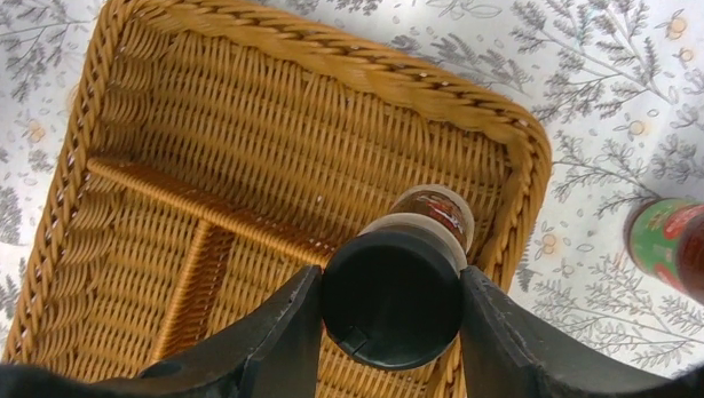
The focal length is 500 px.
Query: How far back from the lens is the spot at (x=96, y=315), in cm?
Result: 39.9 centimeters
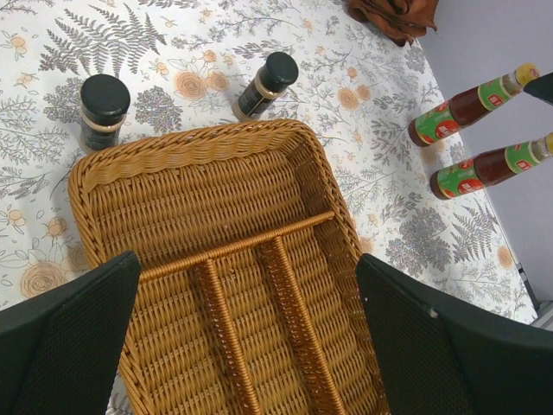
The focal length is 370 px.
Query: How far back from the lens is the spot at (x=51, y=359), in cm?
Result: 7.9 centimeters
